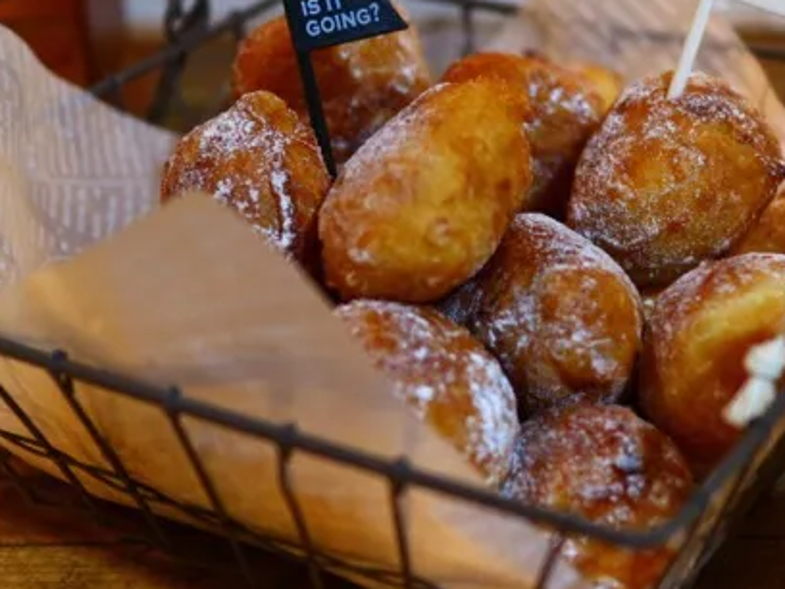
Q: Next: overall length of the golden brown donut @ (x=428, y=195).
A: 5.9 centimetres
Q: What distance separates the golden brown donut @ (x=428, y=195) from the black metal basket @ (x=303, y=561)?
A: 8.3 centimetres
